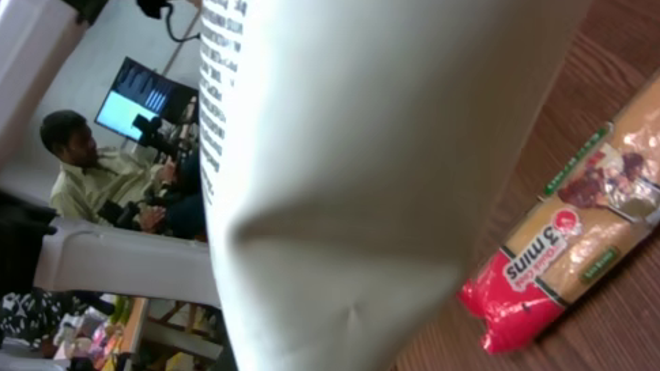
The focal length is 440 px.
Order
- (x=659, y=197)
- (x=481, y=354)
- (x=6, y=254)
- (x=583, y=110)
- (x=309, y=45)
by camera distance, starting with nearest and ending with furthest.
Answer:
(x=309, y=45)
(x=659, y=197)
(x=6, y=254)
(x=481, y=354)
(x=583, y=110)

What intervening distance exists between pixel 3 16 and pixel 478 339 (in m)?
0.48

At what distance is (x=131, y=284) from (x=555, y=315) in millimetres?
362

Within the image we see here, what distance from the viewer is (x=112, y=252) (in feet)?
1.30

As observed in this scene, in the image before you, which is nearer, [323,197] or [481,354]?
[323,197]

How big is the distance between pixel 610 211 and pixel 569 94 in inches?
6.62

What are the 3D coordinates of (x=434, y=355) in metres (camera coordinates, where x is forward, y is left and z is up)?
(0.437, -0.100, -0.164)

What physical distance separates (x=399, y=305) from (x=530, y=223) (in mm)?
331

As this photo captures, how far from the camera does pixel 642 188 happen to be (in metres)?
0.32

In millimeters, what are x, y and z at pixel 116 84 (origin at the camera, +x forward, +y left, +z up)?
(2893, 1460, 687)

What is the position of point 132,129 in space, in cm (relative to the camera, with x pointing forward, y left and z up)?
(282.9, 131.0, 37.0)

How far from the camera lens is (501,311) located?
1.161ft

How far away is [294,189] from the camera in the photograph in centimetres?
7.0

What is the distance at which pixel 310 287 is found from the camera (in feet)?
0.24

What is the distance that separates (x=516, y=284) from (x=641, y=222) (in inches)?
3.74

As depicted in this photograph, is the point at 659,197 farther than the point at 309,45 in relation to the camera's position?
Yes

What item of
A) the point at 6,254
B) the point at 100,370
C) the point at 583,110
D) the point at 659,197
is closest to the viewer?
the point at 659,197

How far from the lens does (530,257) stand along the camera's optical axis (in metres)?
0.36

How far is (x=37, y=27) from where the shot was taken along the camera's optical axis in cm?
33.2

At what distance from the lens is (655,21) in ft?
1.36

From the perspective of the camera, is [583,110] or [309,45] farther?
[583,110]

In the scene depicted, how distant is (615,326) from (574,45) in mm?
298

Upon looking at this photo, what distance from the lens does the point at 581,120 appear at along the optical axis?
429 mm
